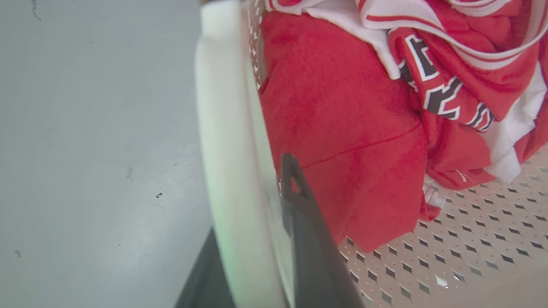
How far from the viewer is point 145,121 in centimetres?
39.3

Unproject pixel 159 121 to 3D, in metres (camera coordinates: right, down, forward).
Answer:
(-0.179, -0.052, 0.395)

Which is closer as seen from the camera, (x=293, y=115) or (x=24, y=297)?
(x=293, y=115)

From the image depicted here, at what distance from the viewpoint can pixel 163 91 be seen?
1.278ft

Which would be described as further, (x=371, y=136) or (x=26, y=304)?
(x=26, y=304)

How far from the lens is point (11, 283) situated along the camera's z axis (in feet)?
1.346

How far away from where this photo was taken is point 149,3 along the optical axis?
0.365 meters

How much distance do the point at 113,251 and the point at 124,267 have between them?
0.031 metres

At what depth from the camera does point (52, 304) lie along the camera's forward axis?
0.390 m

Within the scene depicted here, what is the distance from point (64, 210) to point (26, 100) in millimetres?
182

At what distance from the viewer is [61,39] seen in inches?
14.27

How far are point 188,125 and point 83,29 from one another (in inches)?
8.23

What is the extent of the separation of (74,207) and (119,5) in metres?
0.326

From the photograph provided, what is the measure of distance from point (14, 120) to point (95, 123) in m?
0.128

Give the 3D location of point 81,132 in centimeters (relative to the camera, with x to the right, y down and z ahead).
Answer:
(-30.0, -3.3, 38.8)

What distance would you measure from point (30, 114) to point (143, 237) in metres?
0.260

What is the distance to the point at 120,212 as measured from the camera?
41.1cm

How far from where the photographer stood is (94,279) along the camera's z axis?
412mm

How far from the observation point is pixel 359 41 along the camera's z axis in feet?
0.538

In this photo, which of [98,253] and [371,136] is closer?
[371,136]

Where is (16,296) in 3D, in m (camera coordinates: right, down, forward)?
(-0.426, 0.237, 0.400)
